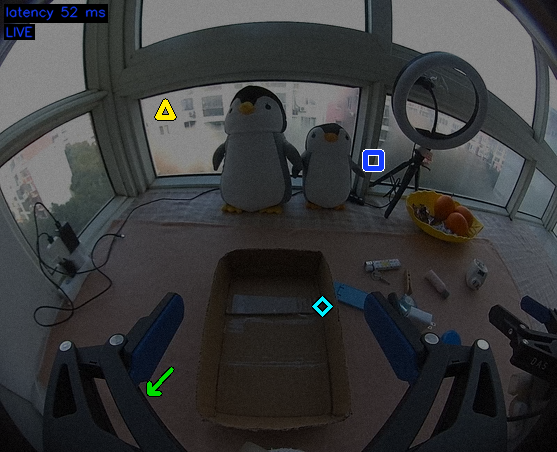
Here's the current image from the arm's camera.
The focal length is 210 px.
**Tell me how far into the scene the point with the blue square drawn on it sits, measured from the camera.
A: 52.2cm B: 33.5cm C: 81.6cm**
A

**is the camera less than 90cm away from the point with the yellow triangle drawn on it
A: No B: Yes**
B

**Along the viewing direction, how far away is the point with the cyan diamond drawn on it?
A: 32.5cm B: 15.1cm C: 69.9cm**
A

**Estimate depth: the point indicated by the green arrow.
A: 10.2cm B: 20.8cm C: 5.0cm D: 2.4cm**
B

